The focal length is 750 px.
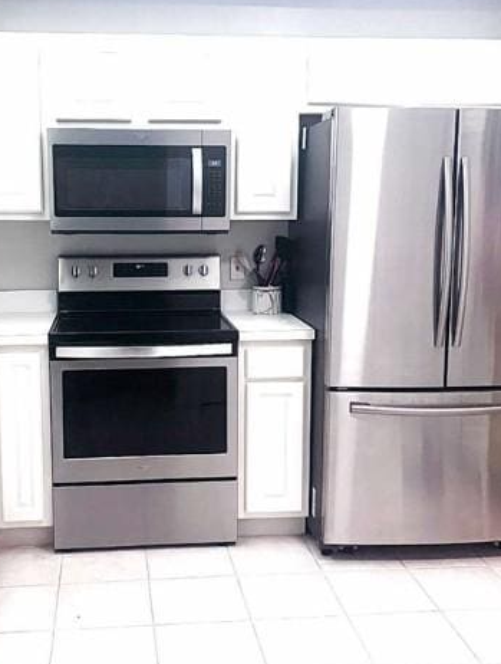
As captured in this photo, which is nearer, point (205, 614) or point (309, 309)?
point (205, 614)

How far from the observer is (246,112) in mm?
3117

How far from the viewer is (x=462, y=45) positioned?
315 centimetres

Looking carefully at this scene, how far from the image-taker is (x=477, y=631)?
2.56 m

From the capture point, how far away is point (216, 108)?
10.1ft

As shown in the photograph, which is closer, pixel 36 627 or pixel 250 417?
pixel 36 627

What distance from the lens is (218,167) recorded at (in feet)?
9.96

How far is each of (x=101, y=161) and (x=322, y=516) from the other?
65.7 inches

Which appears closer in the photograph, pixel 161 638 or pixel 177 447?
pixel 161 638

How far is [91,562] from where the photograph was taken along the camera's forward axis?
2.94 meters

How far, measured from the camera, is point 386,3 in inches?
134

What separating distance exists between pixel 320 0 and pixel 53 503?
248cm

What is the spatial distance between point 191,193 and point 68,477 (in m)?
1.24

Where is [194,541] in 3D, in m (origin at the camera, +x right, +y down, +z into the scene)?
(-0.23, 0.85, 3.07)

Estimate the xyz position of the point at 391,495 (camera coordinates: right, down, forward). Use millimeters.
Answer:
(547, 634, 2979)

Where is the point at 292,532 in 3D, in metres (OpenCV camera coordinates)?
(0.18, 0.86, 3.26)

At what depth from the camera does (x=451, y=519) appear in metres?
3.03

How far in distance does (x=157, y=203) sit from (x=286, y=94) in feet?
2.35

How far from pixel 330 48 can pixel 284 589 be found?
2.15 meters

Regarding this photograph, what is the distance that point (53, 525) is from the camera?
298 cm

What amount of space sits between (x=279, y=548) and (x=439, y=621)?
29.3 inches
